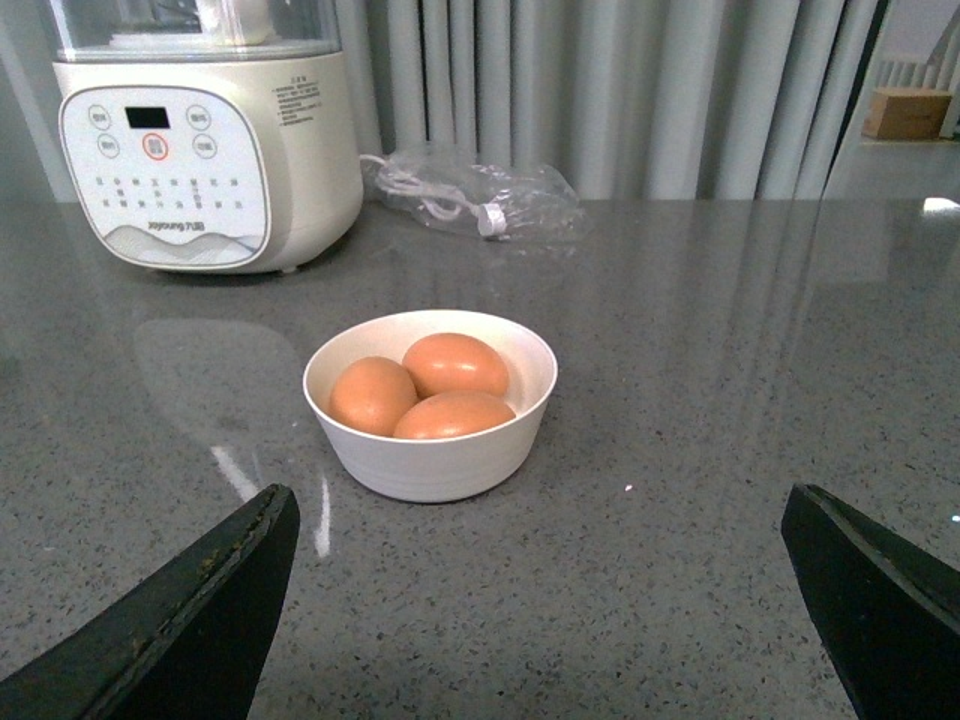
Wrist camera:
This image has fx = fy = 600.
The white bowl seen at 422,471 sideways from the fingers: how far, in centimetres?
3.2 cm left
Left or right of the gripper: the top egg seen at 444,360?
Left
